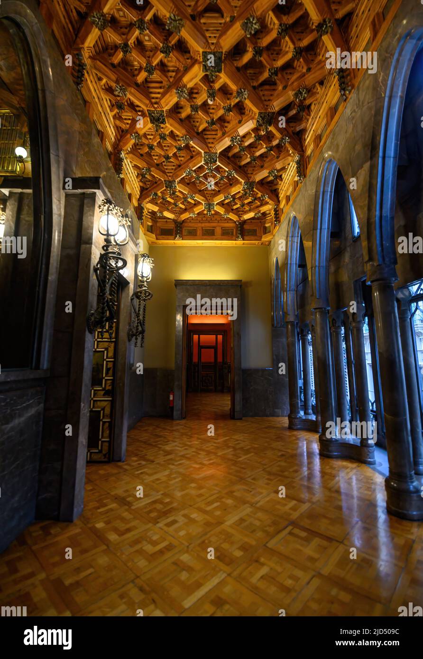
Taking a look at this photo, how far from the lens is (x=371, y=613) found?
5.24 ft

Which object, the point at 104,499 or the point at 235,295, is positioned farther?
the point at 235,295

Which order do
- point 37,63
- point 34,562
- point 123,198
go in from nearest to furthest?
1. point 34,562
2. point 37,63
3. point 123,198

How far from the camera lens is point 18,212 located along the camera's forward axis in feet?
10.8

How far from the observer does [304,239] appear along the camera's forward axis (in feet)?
17.2

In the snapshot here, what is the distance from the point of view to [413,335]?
399 centimetres

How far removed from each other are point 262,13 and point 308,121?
194cm

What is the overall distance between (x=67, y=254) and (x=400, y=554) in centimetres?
430

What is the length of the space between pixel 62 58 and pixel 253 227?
21.2ft

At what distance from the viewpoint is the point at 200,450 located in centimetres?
479

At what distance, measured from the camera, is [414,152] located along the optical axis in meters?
3.46

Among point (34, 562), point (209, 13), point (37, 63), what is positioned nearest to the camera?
point (34, 562)

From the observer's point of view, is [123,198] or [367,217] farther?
[123,198]

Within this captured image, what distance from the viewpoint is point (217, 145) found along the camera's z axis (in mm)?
5559

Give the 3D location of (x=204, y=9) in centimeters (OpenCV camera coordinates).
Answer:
(-10, -437, 354)

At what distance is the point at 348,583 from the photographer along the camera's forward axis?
183cm

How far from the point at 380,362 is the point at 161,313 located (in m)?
6.54

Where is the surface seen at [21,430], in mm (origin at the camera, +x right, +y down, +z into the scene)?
(-1775, 946, 2418)

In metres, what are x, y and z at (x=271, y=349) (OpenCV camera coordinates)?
(1.91, 0.63, 8.32)

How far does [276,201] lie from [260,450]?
6.52 metres

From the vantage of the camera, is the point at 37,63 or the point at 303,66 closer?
the point at 37,63

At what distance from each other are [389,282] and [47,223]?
12.9 feet

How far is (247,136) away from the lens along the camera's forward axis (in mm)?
5418
